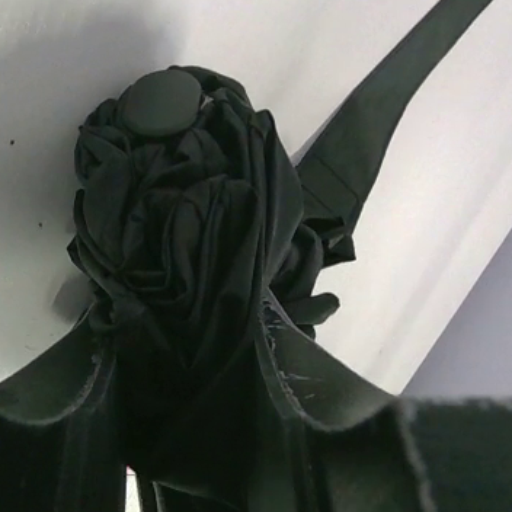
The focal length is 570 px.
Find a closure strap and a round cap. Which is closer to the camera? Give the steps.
Closure strap: at (426, 45), depth ≈ 22.9 cm
Round cap: at (165, 105), depth ≈ 11.4 cm
Compare the depths: 11.4 < 22.9
Answer: round cap
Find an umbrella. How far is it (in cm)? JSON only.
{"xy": [186, 220], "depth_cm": 10.3}
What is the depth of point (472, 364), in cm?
78.5
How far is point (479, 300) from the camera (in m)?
0.786
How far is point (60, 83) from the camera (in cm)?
11.5
